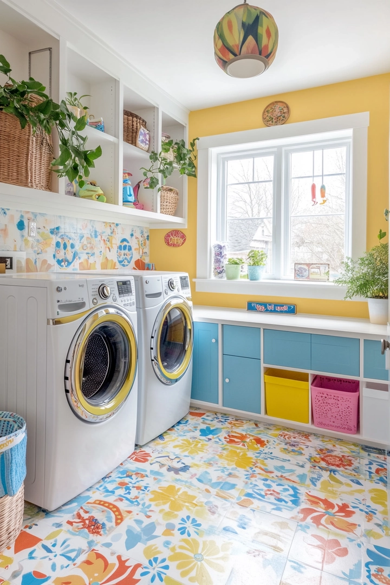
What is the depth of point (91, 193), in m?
2.48
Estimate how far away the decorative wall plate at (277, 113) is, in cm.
305.5
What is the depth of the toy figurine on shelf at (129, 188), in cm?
280.5
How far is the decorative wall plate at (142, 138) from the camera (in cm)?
291.1
